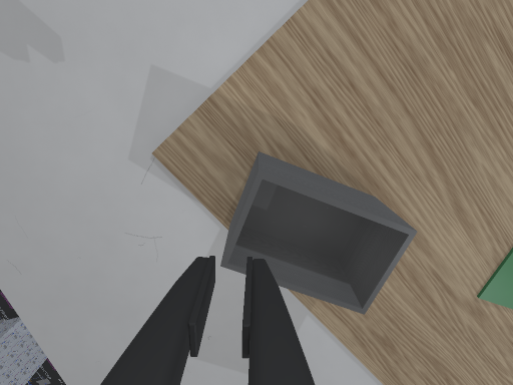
In the camera on the hand, pixel (415, 99) is how much up or down from the gripper center line in millimetres? Answer in JSON. Count up as positive. Answer: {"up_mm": 75}
L/R offset to the bin at (316, 235) from the tips in millimetres? Answer in JSON. Positive means right. Answer: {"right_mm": 62}
Going 59 millimeters along the direction the fingers point: short of the bin at (316, 235) still? Answer in JSON. Answer: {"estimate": true}
how far is the hand from pixel (156, 272) at the finger tips
I need it in millimetres. Answer in JSON. Answer: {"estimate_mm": 160}
